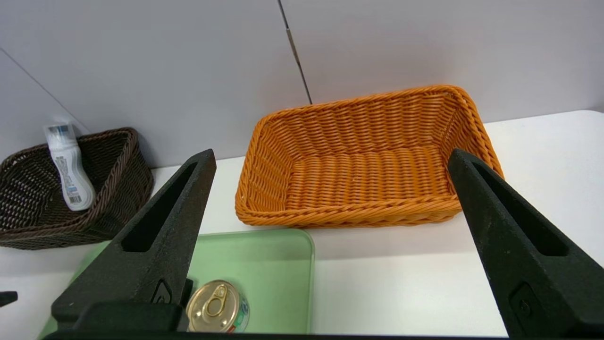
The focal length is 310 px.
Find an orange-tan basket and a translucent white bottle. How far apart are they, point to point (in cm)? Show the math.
Orange-tan basket: pixel (368, 155), depth ≈ 47.5 cm
Translucent white bottle: pixel (68, 167), depth ≈ 51.5 cm
Gap in the image plane ≈ 50.1 cm
Depth gap = 51.5 - 47.5 = 4.0 cm
Straight-line distance = √(gap in the image plane² + depth gap²) = √(50.1² + 4.0²) = 50.3 cm
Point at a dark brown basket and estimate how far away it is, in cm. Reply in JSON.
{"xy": [117, 188], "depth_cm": 46.2}
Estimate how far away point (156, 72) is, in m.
0.443
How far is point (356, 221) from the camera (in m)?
0.402
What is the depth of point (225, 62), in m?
0.423
